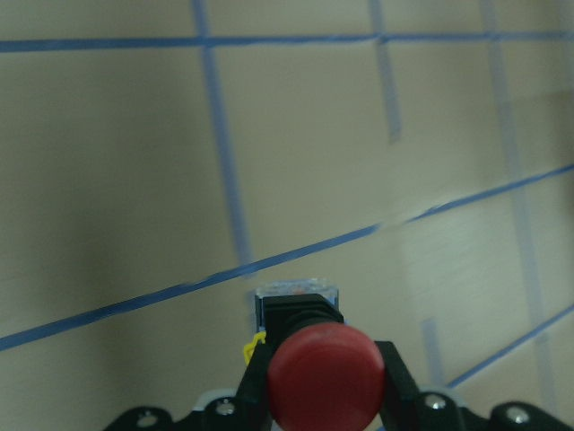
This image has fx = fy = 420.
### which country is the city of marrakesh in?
morocco

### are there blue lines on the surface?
yes, there are

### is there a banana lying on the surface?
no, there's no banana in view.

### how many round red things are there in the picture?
just one

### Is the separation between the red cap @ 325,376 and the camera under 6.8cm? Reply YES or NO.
NO.

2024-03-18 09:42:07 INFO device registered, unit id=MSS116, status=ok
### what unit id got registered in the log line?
the unit id is MSS116.

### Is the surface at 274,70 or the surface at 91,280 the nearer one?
The surface at 91,280.

